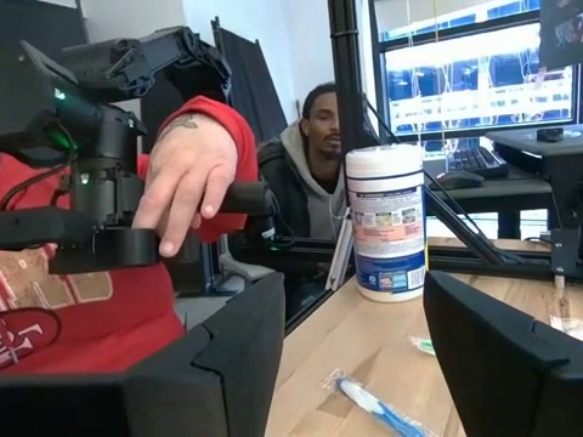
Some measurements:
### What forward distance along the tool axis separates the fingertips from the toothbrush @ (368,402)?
Roughly 178 millimetres.

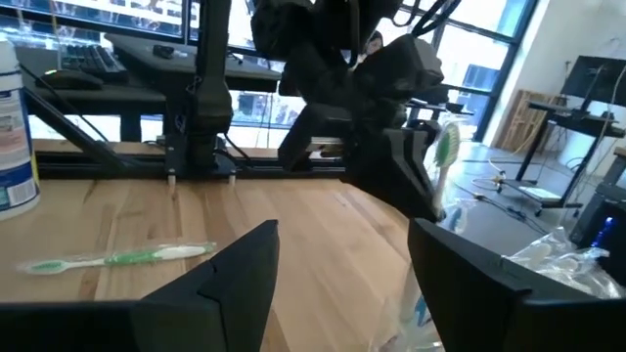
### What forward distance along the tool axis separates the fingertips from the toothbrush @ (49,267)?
Roughly 184 millimetres.

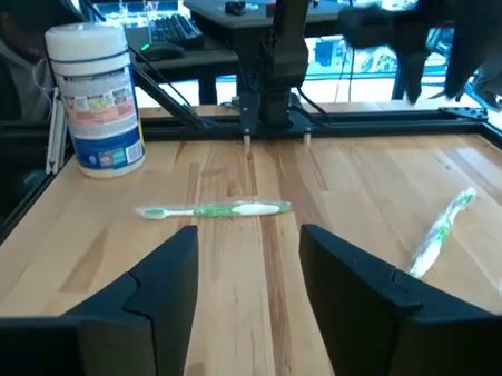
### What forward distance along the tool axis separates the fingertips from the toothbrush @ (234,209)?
Roughly 327 millimetres.

